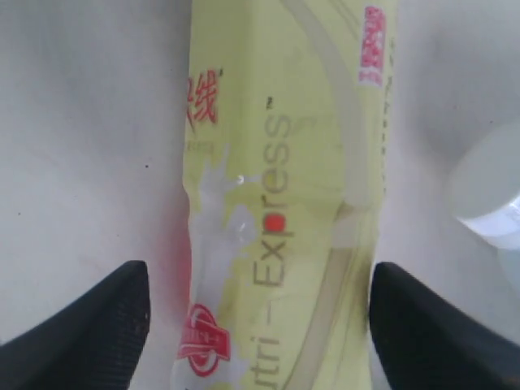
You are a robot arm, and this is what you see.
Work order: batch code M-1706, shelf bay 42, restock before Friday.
### tool tip to the label at x=280, y=204, in tool frame
(Unit: inches) Positive means left and down and forward.
(-0.2, -1.2, -0.4)

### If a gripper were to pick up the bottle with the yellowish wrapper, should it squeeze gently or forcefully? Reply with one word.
Gently

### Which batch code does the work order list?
M-1706

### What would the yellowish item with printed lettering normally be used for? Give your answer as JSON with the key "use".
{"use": "holding a drink"}

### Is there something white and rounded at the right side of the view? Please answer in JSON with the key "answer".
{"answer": "yes"}

